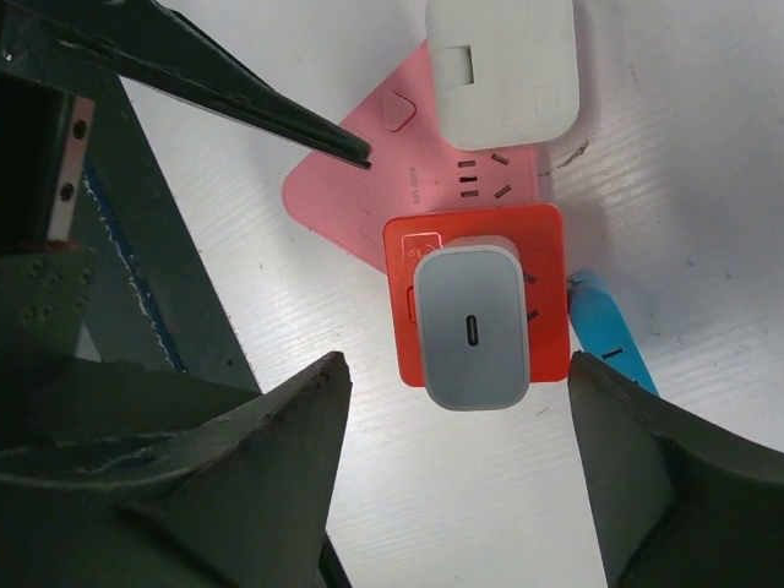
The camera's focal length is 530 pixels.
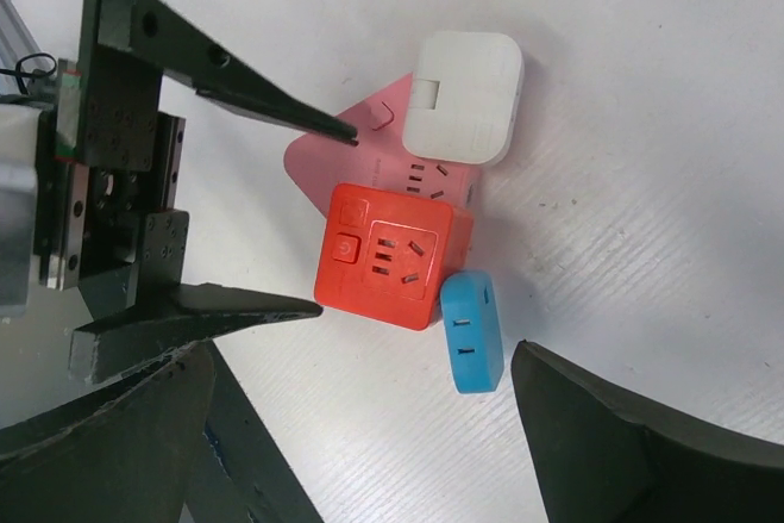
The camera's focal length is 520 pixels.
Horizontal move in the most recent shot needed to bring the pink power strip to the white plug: right.
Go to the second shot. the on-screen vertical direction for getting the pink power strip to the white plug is up
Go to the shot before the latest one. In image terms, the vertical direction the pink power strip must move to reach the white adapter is up.
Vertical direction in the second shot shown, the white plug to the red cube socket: down.
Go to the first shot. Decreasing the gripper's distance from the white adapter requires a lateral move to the right.
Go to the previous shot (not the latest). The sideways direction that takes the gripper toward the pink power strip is left.
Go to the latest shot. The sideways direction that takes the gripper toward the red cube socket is right.
